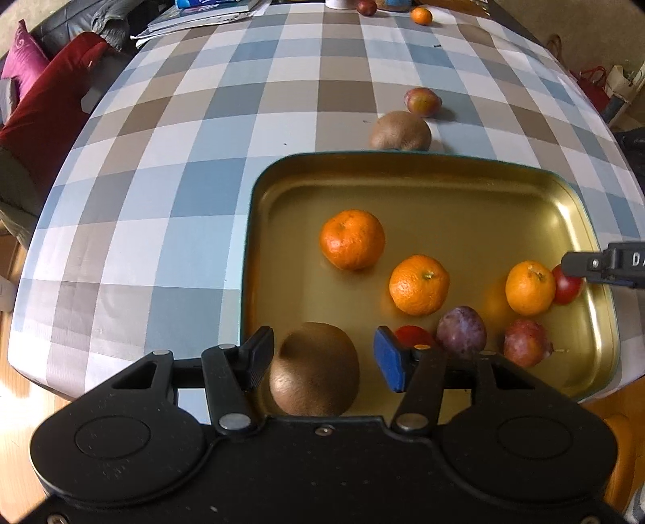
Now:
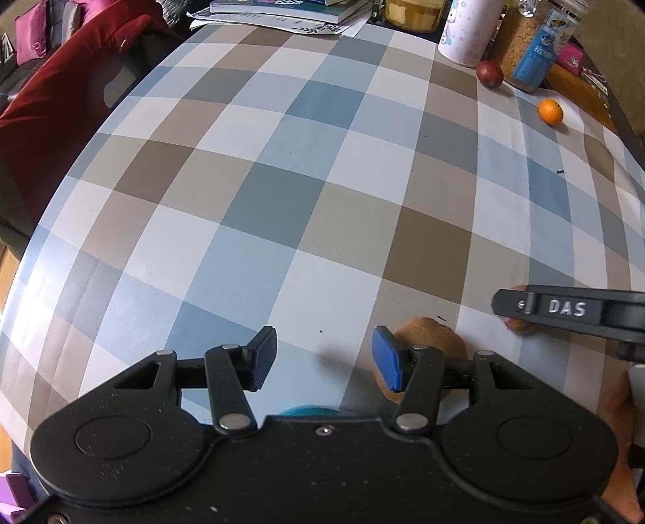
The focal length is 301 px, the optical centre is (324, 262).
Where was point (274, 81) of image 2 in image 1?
[215, 51]
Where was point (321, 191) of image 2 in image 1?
[264, 87]
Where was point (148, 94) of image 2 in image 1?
[124, 86]
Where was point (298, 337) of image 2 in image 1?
[270, 152]
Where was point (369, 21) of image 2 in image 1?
[271, 3]
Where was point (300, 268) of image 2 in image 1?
[261, 121]
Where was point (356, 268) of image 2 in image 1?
[297, 112]
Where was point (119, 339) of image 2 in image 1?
[138, 207]
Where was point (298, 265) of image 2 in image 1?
[259, 121]
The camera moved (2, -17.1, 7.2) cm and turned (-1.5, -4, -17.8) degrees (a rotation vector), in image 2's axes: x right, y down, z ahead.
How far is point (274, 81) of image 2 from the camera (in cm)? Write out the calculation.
Match in image 1: (215, 51)
Lens distortion: too large to triangulate
Depth ~ 28.8 cm
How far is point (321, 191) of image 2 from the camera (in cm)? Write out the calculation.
Match in image 1: (264, 87)
Lens distortion: too large to triangulate
Depth ~ 23.8 cm
